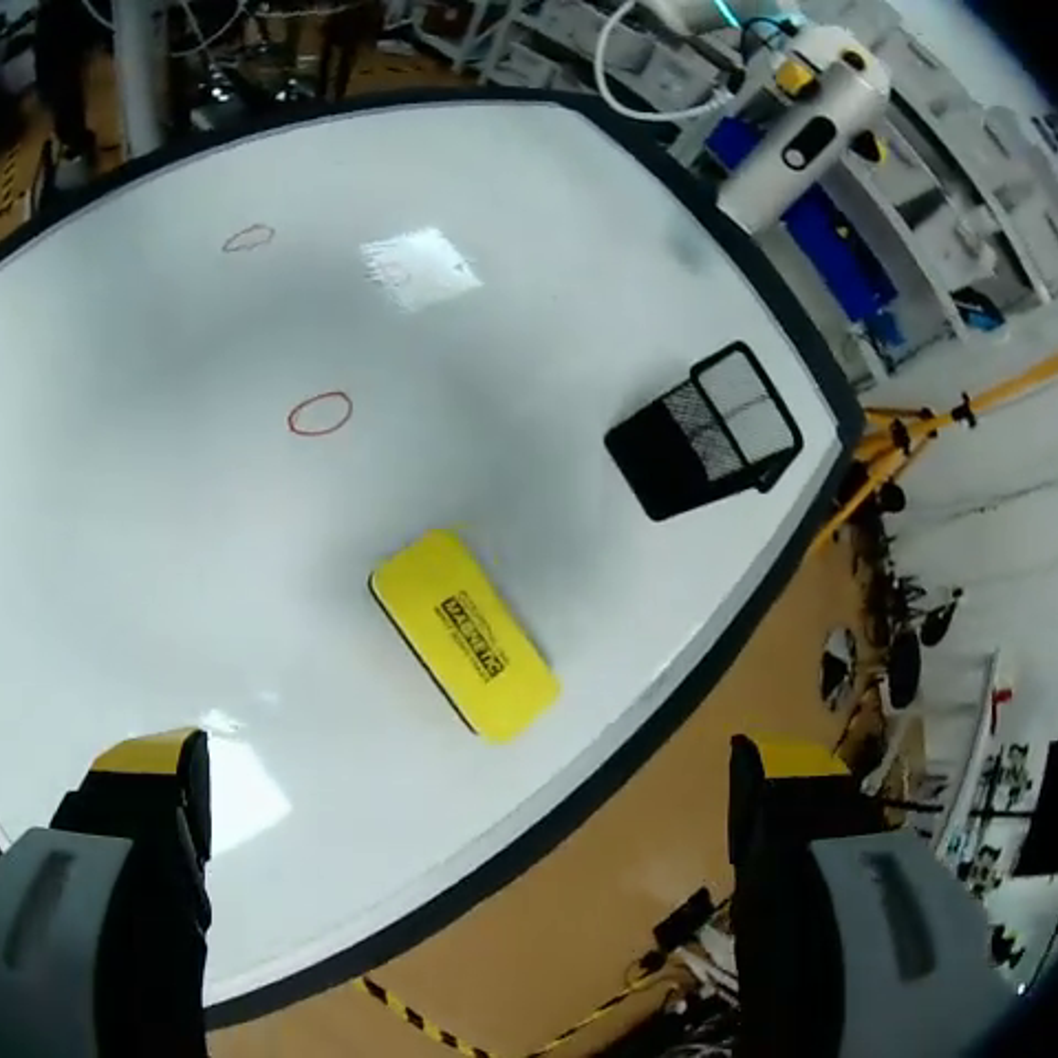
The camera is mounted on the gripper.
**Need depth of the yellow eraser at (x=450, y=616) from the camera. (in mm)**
The depth is 225 millimetres.

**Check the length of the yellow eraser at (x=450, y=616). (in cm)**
It measures roughly 10.9 centimetres.

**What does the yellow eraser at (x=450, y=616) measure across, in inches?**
About 2.0 inches.

